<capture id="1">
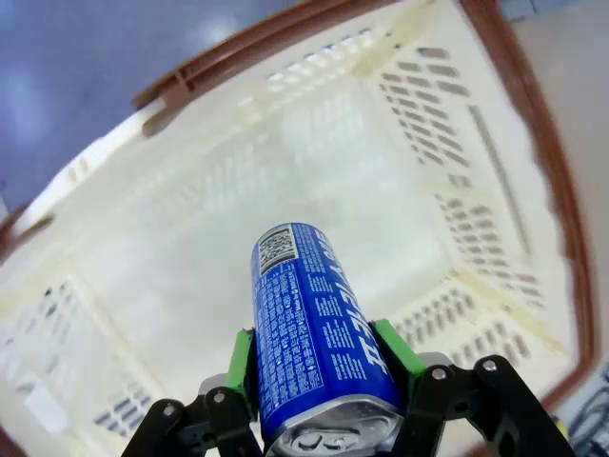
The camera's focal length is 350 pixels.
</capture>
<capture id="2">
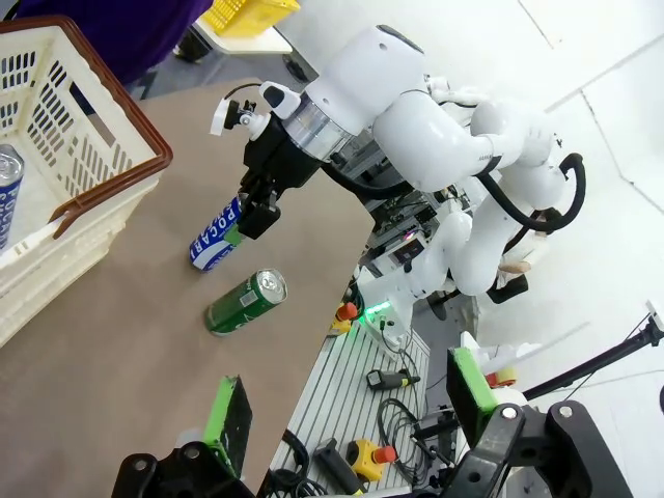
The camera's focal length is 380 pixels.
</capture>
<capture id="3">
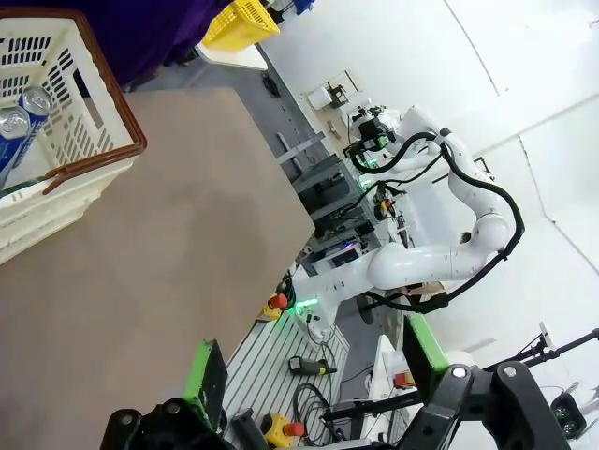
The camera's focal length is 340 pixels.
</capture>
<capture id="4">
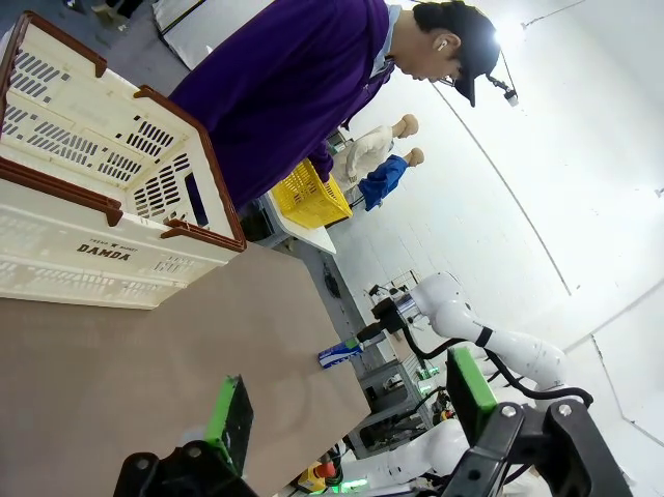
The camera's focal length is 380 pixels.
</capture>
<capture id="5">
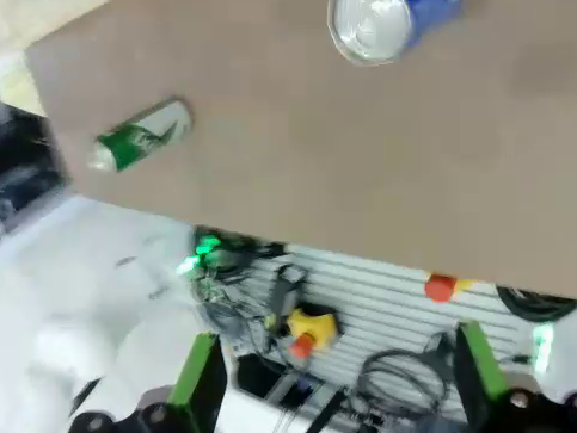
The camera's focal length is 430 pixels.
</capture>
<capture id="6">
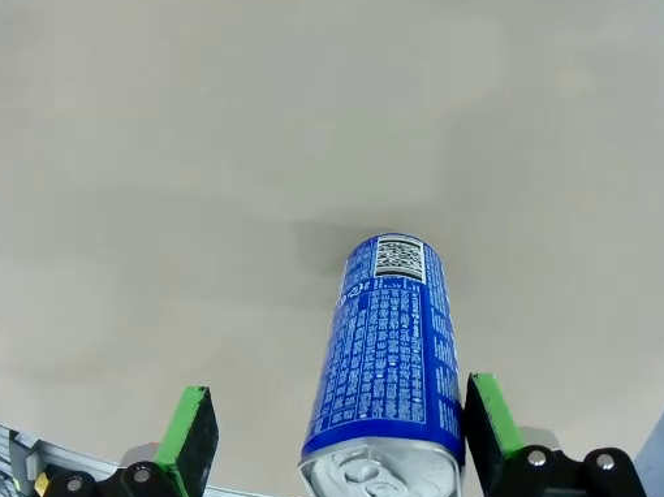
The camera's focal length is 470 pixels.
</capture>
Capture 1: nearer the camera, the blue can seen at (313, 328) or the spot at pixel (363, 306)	the blue can seen at (313, 328)
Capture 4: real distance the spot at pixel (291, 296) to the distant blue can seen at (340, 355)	210 mm
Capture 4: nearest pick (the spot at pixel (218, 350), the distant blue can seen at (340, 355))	the spot at pixel (218, 350)
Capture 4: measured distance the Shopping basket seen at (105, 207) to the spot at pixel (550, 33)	4672 mm
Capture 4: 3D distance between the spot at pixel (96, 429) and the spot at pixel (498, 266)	3714 mm
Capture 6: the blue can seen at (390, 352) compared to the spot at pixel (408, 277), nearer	the blue can seen at (390, 352)
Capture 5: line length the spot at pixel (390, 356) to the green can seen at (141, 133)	562 mm
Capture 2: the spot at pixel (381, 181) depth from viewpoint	2342 mm
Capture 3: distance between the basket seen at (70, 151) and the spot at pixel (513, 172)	4039 mm
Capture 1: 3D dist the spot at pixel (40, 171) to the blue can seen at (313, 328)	326 mm
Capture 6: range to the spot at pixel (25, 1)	181 mm
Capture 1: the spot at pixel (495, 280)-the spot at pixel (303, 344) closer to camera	the spot at pixel (303, 344)
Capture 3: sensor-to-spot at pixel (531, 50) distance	2618 mm
